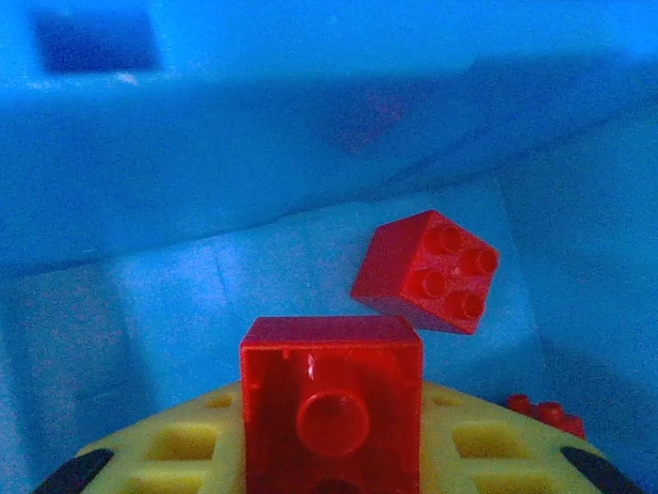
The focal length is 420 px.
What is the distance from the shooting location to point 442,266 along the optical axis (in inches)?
5.46

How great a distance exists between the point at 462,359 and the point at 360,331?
0.418ft

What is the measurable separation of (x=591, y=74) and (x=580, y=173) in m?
0.085

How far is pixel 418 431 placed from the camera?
65 mm

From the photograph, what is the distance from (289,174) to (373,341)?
4.5 centimetres

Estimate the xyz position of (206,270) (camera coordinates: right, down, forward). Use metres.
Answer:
(-0.043, 0.008, 0.145)

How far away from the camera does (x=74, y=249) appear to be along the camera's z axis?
4.09 inches

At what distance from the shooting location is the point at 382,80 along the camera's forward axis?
55 millimetres

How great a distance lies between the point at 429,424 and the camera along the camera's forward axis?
71 millimetres

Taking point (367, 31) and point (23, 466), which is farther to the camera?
point (23, 466)

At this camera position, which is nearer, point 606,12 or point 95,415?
point 606,12

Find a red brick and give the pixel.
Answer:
(332, 410)

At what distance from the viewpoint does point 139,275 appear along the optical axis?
13.7 cm

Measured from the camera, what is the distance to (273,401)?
0.205ft

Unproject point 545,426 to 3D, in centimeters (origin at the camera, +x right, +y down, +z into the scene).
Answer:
(3.6, 3.0, 6.9)

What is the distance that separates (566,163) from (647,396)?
0.090 metres

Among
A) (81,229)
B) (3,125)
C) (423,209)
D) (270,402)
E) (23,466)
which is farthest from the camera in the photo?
(423,209)

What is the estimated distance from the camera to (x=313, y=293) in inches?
6.24
